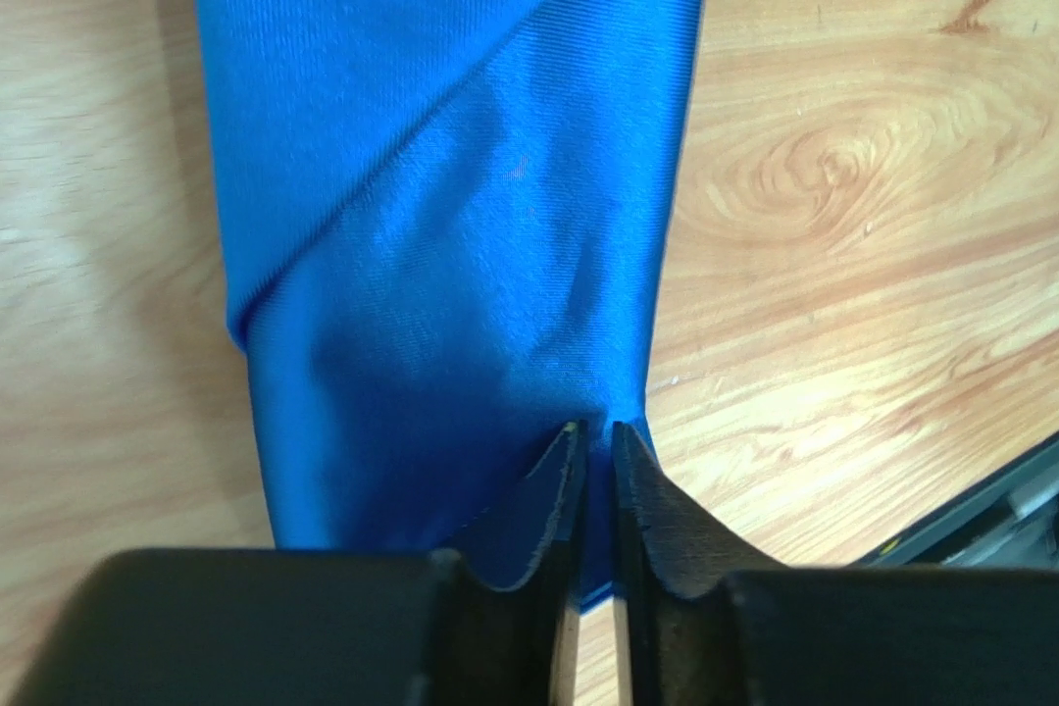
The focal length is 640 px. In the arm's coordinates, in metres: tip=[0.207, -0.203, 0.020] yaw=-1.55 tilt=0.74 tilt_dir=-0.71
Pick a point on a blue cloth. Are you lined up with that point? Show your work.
Blue cloth: pixel (452, 250)
Spot straight below the gripper: (570, 418)
Error right in the image ≈ -0.031 m
Error up in the image ≈ 0.047 m
Image right, in the arm's axes = (cos(yaw), sin(yaw)) = (cos(-1.55), sin(-1.55)) = (0.021, -1.000)
Image up, in the arm's axes = (-sin(yaw), cos(yaw)) = (1.000, 0.021)
Move = error right · image right + error up · image up = -0.031 · (0.021, -1.000) + 0.047 · (1.000, 0.021) = (0.046, 0.032) m
New position = tip + move = (0.207, -0.203) + (0.046, 0.032) = (0.253, -0.171) m
Length of the move = √(0.046² + 0.032²) = 0.056 m
Lined up (within 0.02 m)? 0.056 ≥ 0.02, so no
